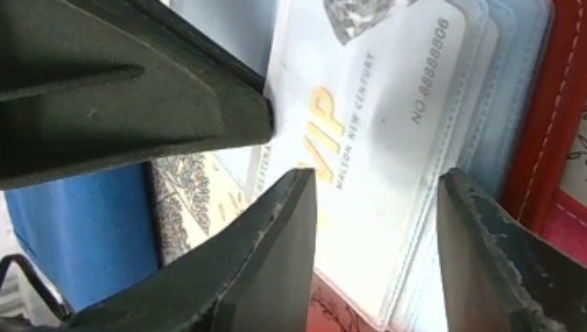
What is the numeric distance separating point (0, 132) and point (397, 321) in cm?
11.2

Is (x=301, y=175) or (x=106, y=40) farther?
(x=106, y=40)

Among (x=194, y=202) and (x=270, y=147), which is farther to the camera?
(x=194, y=202)

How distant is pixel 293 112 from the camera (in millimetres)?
186

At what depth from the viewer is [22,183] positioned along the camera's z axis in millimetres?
189

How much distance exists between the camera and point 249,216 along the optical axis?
0.11 m

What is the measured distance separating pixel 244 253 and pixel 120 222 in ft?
0.85

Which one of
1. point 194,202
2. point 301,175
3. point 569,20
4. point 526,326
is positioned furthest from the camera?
point 194,202

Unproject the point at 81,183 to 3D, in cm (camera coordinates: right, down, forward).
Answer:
(-9.5, 0.7, 34.0)

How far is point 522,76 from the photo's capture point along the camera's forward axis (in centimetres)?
12.5

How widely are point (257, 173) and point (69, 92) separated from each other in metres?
0.06

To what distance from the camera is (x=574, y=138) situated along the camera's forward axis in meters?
0.13

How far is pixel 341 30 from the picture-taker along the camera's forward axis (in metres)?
0.16

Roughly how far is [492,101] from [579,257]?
34mm

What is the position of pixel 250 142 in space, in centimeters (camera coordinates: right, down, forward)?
(-1.1, -0.6, 18.7)

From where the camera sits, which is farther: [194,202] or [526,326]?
[194,202]

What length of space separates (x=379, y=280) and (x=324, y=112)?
4.4cm

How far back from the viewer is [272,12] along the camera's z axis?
0.19 m

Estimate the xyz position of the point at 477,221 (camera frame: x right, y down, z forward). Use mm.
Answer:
(28, 8, 106)

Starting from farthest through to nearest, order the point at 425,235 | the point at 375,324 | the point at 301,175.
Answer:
the point at 375,324
the point at 425,235
the point at 301,175

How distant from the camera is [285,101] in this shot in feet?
0.61

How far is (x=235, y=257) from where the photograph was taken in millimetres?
96

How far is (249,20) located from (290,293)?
0.360ft
